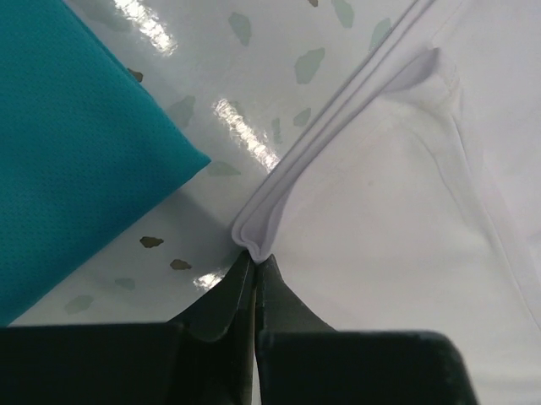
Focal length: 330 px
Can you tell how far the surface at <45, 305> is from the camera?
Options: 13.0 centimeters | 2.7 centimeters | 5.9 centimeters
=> 13.0 centimeters
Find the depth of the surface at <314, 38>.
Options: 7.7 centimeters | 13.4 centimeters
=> 13.4 centimeters
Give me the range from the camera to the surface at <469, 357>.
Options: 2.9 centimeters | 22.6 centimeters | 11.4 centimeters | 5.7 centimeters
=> 22.6 centimeters
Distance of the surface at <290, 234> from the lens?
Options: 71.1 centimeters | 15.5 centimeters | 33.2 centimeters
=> 15.5 centimeters
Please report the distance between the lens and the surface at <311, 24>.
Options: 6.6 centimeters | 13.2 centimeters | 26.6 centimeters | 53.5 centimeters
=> 13.2 centimeters
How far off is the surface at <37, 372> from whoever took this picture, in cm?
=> 3.1 centimeters
